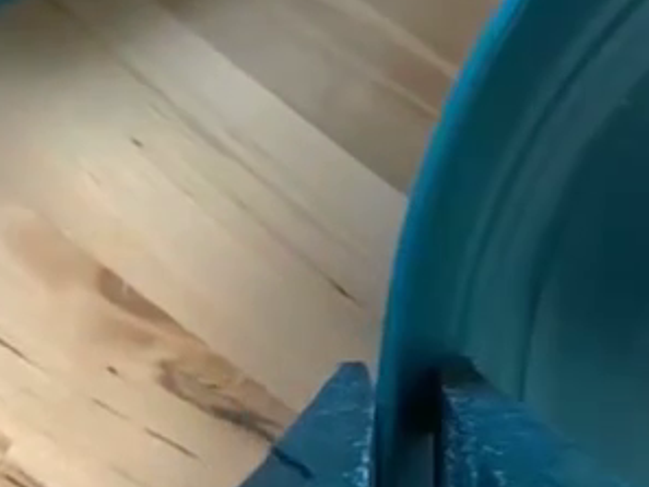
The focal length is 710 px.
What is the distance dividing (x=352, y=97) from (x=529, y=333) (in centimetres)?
4.9

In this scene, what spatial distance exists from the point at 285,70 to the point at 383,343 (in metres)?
0.051

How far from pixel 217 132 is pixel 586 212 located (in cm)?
6.3

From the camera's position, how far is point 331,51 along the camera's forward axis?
11.8 centimetres

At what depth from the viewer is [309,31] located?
0.386ft

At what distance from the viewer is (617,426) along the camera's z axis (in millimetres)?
120

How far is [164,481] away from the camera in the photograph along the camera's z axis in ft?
0.460

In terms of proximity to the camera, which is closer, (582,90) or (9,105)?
(582,90)

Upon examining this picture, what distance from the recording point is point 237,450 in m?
0.136

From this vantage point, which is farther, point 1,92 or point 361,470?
point 1,92

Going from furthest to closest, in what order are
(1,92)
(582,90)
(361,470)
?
1. (1,92)
2. (582,90)
3. (361,470)

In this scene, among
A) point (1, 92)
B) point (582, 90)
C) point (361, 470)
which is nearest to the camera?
point (361, 470)

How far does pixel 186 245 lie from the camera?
129 millimetres

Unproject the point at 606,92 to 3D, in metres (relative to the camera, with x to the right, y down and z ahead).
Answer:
(0.042, -0.022, 0.106)

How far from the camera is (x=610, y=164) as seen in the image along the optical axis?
11.0 centimetres

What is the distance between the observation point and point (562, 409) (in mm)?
119

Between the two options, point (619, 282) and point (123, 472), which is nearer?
point (619, 282)

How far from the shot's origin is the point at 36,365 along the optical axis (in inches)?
5.47

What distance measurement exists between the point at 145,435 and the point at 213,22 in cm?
7.9

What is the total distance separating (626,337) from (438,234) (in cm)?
4.3

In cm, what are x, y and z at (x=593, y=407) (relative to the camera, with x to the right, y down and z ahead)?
(4.6, 2.8, 11.9)

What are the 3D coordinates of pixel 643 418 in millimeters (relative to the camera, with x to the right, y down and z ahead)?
(55, 30, 119)
